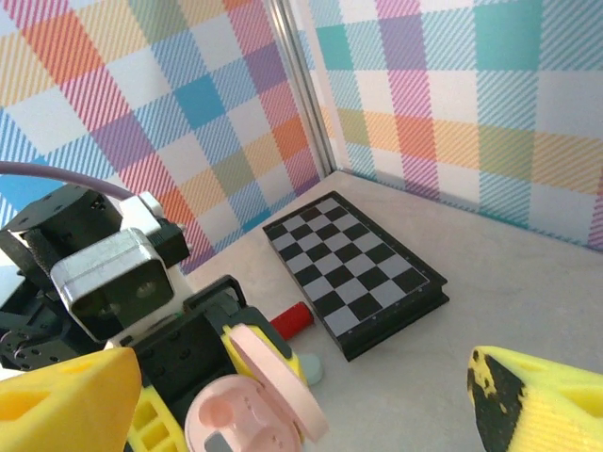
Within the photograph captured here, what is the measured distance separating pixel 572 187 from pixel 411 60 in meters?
0.322

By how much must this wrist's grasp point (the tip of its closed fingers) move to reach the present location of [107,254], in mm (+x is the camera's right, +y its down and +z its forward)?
(-83, -23, 66)

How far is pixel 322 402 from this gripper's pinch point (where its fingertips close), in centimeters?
44.5

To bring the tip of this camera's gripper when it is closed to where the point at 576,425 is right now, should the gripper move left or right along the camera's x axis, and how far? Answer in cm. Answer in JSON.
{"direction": "right", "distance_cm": 4.3}

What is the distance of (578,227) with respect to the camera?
56.3cm

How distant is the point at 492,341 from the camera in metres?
0.482

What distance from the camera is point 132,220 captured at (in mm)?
186

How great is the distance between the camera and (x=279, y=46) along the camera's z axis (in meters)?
0.831

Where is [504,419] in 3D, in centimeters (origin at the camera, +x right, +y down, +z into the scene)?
(4.4, 4.1, 7.7)

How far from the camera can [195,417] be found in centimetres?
16.4

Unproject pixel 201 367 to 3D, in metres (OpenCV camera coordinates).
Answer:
(-0.056, 0.082, 0.214)

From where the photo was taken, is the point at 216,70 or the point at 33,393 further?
the point at 216,70

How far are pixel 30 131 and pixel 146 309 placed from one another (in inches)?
24.26

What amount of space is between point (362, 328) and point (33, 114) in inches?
24.94

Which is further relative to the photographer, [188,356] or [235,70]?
[235,70]

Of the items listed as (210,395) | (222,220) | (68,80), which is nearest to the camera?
(210,395)

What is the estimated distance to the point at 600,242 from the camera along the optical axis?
547mm

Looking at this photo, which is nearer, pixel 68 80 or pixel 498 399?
pixel 498 399

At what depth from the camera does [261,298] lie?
2.240ft

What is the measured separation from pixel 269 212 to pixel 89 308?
2.688 ft

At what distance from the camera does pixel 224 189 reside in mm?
868

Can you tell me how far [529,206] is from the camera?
1.992ft

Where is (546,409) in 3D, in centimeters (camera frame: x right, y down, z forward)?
(4.4, 3.2, 6.5)

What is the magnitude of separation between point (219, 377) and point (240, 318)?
0.047 m

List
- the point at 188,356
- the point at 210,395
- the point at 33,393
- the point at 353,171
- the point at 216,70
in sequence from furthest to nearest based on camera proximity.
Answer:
the point at 353,171 > the point at 216,70 > the point at 188,356 > the point at 210,395 > the point at 33,393

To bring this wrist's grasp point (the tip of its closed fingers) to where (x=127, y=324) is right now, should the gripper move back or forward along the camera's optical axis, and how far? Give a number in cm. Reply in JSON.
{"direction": "forward", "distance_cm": 7.9}

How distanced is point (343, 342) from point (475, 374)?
43.2cm
